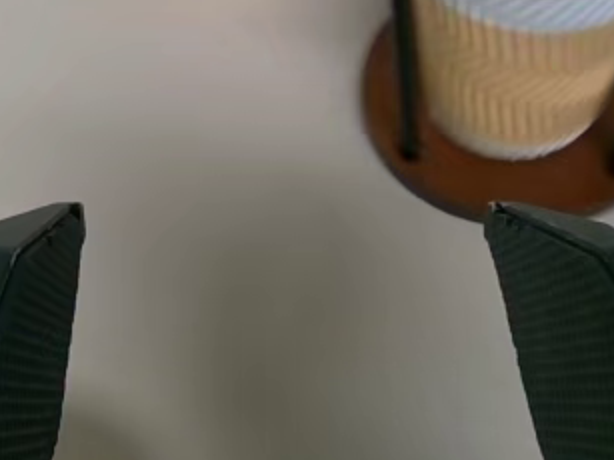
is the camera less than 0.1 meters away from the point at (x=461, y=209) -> nope
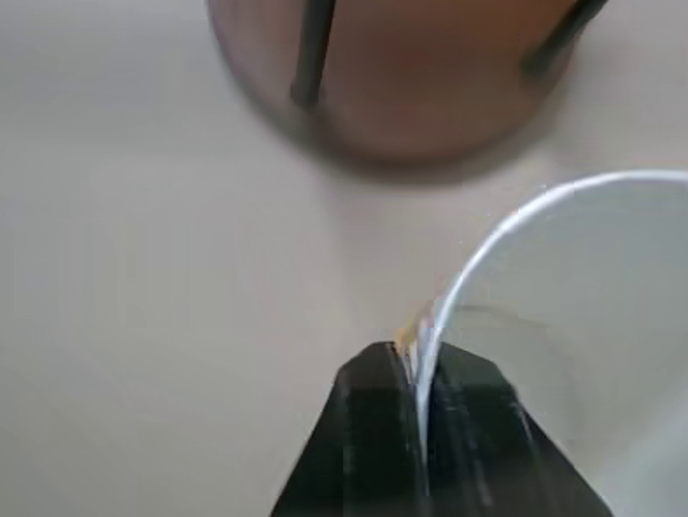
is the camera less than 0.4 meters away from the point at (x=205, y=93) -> yep
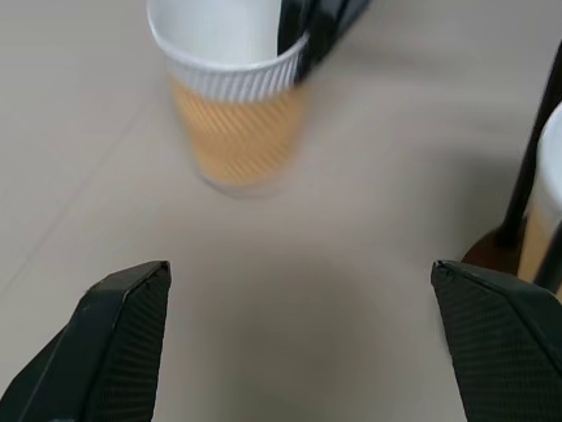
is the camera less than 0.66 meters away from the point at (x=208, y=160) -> yep
